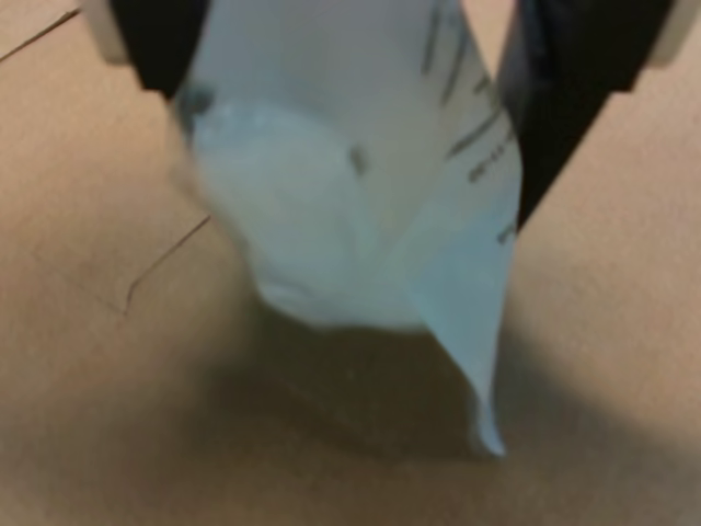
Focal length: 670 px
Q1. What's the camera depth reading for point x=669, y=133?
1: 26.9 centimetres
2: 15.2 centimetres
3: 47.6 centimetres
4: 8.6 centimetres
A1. 2

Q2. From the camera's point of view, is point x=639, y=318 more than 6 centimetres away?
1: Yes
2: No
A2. 1

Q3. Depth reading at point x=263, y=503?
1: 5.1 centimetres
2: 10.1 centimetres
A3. 2

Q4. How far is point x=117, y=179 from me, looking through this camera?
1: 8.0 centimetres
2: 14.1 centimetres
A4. 2

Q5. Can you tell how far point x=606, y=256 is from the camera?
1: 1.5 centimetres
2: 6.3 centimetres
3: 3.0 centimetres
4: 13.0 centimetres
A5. 4

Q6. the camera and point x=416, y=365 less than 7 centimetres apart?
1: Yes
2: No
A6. 2

